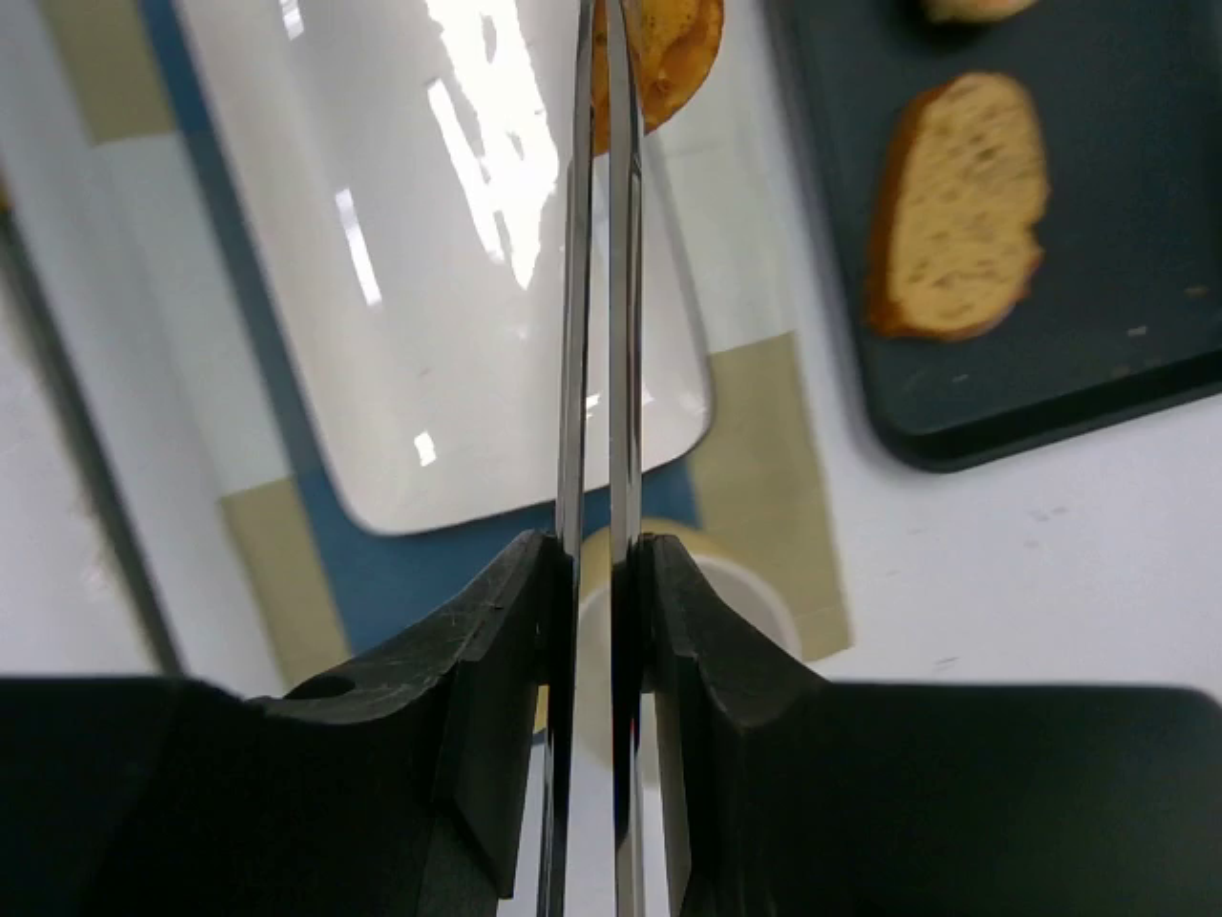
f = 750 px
(1) how long is the slice at column 957, row 253 actually, not in the image
Report lengths in m. Just the number.
Solution: 0.112
(2) Grasp planning: width of the slice at column 957, row 253 (m)? Just the number.
Solution: 0.072
(3) how far apart the black tray at column 1114, row 339 and the slice at column 957, row 253
Report lengths in m. Just the number.
Solution: 0.109
(4) What's the depth of the black tray in this frame (m)? Just the number.
Solution: 0.364
